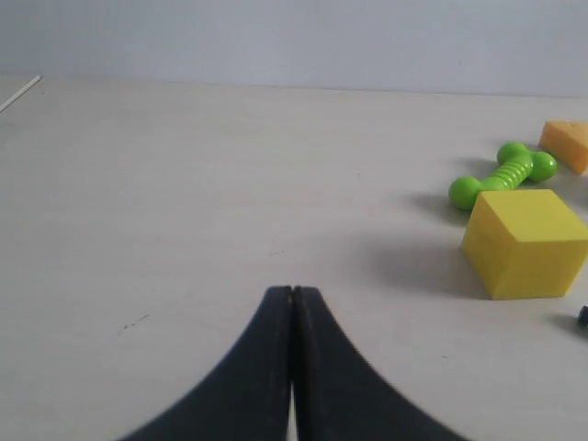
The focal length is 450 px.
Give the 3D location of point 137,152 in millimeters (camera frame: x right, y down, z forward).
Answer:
(-174, -53, 511)

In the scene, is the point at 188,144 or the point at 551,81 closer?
the point at 188,144

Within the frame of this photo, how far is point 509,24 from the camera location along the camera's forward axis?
61.1cm

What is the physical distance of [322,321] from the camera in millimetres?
96

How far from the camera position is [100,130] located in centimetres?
54.9

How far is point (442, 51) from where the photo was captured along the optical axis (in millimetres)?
636

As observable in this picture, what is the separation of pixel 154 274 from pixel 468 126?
432mm

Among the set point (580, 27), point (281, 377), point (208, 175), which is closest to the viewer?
point (281, 377)

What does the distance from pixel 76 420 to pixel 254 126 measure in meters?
0.382

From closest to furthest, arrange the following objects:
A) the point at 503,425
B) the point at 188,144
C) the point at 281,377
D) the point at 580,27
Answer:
the point at 281,377 → the point at 503,425 → the point at 188,144 → the point at 580,27

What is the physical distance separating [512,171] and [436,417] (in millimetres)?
271

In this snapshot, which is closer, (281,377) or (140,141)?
(281,377)

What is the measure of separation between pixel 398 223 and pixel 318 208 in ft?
0.251

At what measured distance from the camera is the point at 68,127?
554 mm

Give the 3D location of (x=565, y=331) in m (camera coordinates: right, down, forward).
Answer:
(0.196, 0.094, 0.328)

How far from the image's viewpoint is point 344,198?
45.0cm

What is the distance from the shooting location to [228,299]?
13.53 inches

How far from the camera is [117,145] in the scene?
20.50 inches

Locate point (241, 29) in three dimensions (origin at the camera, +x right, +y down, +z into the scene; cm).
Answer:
(-7.0, -23.4, 62.4)

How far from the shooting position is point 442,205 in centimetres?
44.5

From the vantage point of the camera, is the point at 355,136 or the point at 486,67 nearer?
the point at 355,136

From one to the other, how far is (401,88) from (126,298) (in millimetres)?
497

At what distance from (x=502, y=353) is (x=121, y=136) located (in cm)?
45.0
